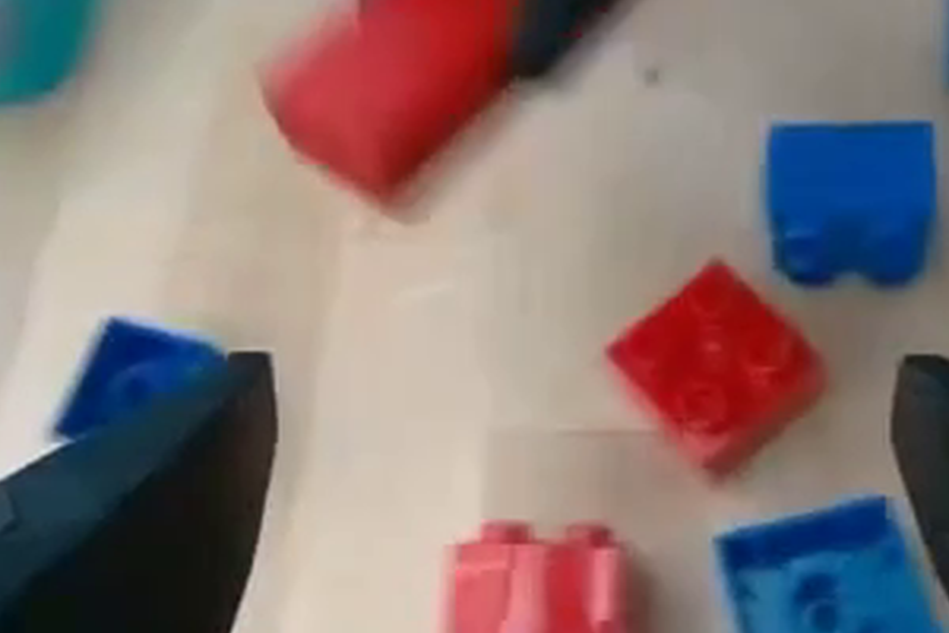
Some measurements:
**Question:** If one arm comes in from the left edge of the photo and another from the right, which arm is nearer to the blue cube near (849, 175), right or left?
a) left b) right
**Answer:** b) right

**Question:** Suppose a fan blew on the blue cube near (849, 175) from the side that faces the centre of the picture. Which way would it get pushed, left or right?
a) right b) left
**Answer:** a) right

